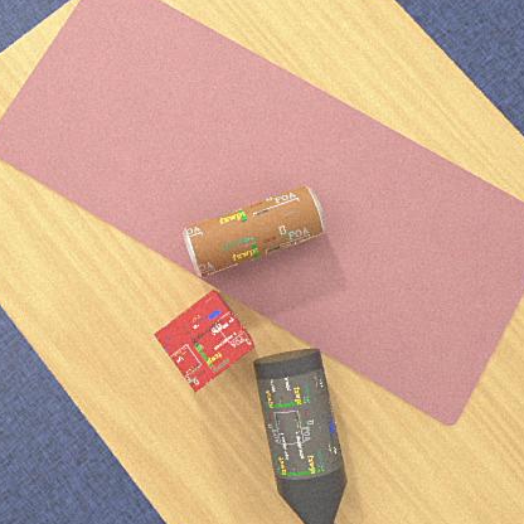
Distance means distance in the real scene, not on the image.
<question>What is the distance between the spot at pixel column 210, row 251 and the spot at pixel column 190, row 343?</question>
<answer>Roughly 0.11 m.</answer>
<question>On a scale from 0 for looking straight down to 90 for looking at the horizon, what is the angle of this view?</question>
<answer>Roughly 5°.</answer>
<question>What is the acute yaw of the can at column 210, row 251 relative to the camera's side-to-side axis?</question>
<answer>Roughly 20°.</answer>
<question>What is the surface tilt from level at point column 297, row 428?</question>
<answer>Roughly 9°.</answer>
